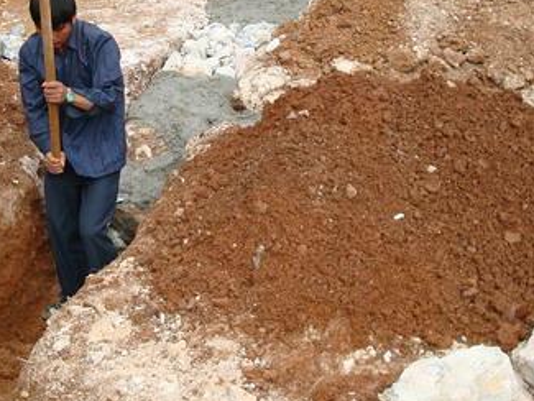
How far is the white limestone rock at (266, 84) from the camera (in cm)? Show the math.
Opposite edges: (242, 104), (287, 69)
Actual size ≈ 33.6 cm
Apparent size = sqrt((287 - 242)^2 + (104 - 69)^2) = 57 px
Focal length ≈ 1070 px
Distance = focal length * actual size / apparent size = 1070 * 33.6 / 57 = 630.7 cm
